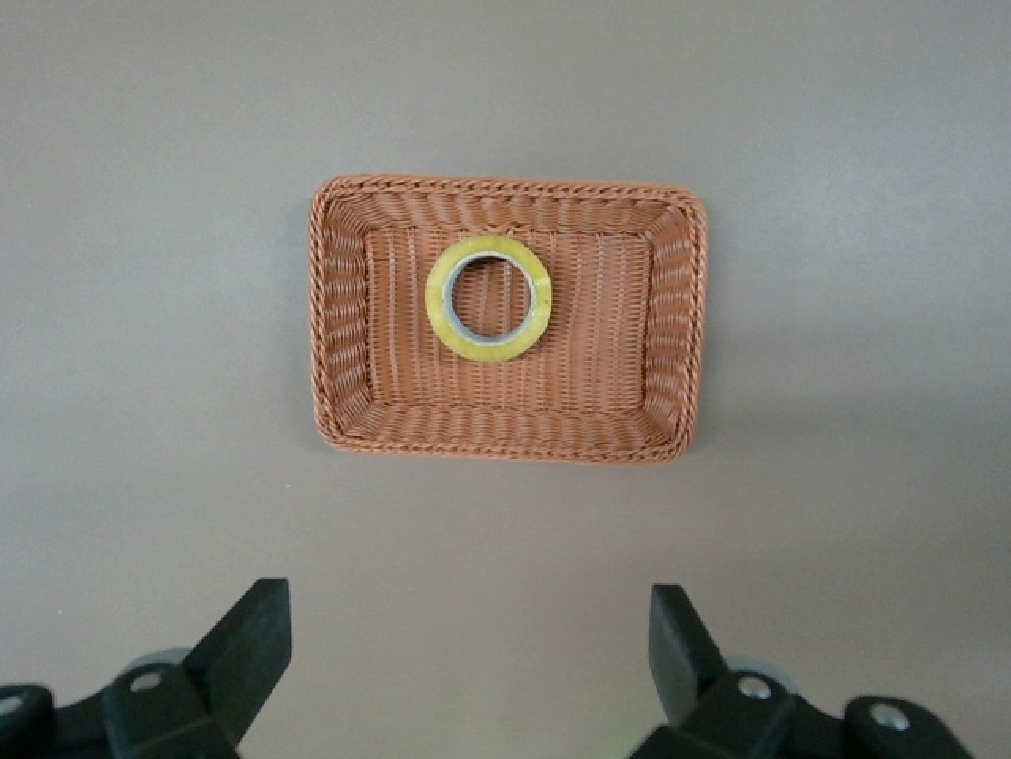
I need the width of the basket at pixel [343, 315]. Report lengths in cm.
24.2 cm.
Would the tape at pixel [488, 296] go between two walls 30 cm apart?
Yes.
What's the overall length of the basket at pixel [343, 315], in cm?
34.4 cm.
